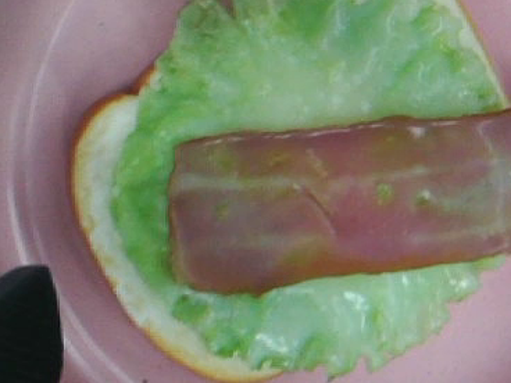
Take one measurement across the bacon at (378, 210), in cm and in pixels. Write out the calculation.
Actual size ≈ 4.3 cm
Endpoints: (370, 122), (385, 271)
Apparent size = √((385 - 370)² + (271 - 122)²) = 150 px
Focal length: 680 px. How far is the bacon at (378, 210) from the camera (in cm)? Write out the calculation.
Distance from the camera = focal length · actual size / apparent size = 680 · 4.3 / 150 = 19.5 cm
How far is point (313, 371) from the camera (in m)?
0.22
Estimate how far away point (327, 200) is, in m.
0.19
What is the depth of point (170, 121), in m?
0.19
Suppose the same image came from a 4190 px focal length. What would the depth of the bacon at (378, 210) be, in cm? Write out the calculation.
Distance from the camera = focal length · actual size / apparent size = 4190 · 4.3 / 150 = 120.1 cm
